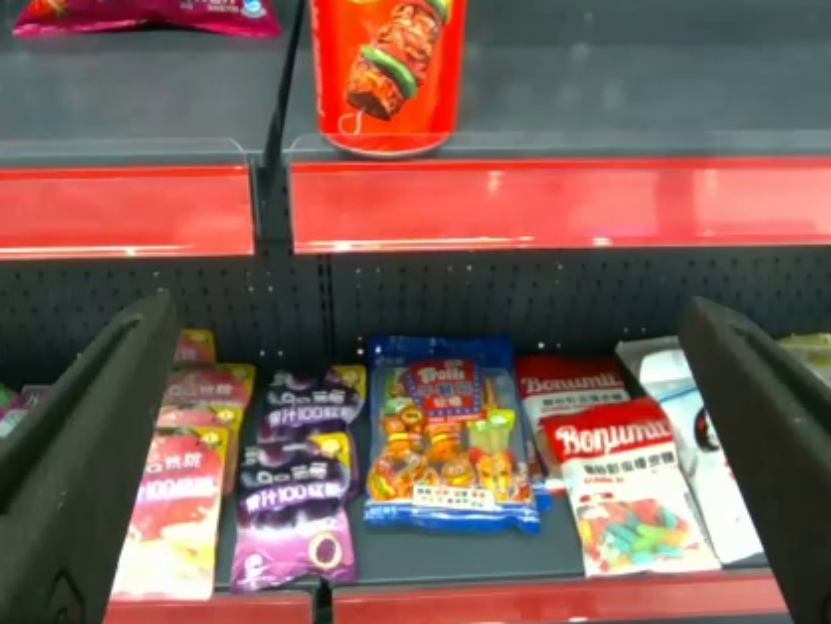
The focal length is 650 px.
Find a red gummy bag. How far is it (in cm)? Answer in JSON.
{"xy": [183, 6], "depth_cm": 40.0}
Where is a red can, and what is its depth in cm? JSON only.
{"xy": [388, 20], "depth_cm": 25.0}
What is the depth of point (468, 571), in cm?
57.9
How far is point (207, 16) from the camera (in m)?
0.405
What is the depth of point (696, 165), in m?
0.287
